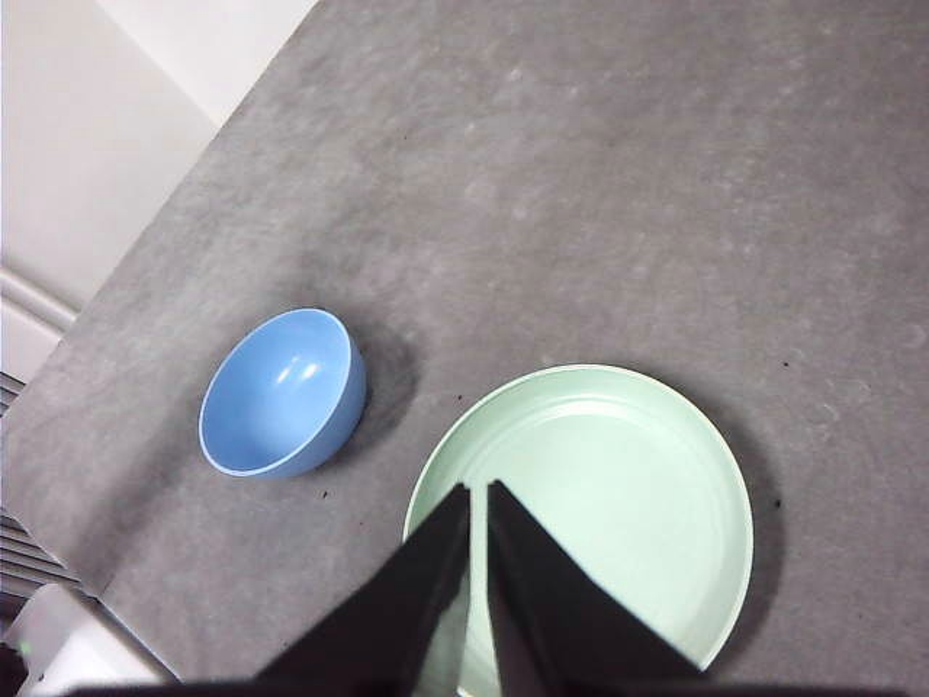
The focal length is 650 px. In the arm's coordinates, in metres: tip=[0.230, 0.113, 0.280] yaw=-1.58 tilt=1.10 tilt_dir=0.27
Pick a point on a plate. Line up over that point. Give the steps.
Plate: at (610, 508)
Spot straight below the gripper: below the picture
Gap right in the picture ≈ -0.044 m
Gap up in the picture ≈ 0.107 m
Picture right, in the arm's axes = (cos(yaw), sin(yaw)) = (cos(-1.58), sin(-1.58)) = (-0.009, -1.000)
Picture up, in the arm's axes = (-sin(yaw), cos(yaw)) = (1.000, -0.009)
Move = gap right · picture right + gap up · picture up = -0.044 · (-0.009, -1.000) + 0.107 · (1.000, -0.009) = (0.107, 0.043) m
New position = tip + move = (0.230, 0.113) + (0.107, 0.043) = (0.337, 0.156) m
Distance to move = √(0.107² + 0.043²) = 0.115 m
Already lined up (within 0.02 m)? 0.115 ≥ 0.02, so no
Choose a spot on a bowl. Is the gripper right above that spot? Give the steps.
Bowl: at (279, 394)
Spot straight below the gripper: below the picture
Gap right in the picture ≈ -0.297 m
Gap up in the picture ≈ 0.243 m
Picture right, in the arm's axes = (cos(yaw), sin(yaw)) = (cos(-1.58), sin(-1.58)) = (-0.009, -1.000)
Picture up, in the arm's axes = (-sin(yaw), cos(yaw)) = (1.000, -0.009)
Move = gap right · picture right + gap up · picture up = -0.297 · (-0.009, -1.000) + 0.243 · (1.000, -0.009) = (0.246, 0.295) m
New position = tip + move = (0.230, 0.113) + (0.246, 0.295) = (0.476, 0.408) m
Distance to move = √(0.246² + 0.295²) = 0.384 m
Lined up (within 0.02 m)? 0.384 ≥ 0.02, so no
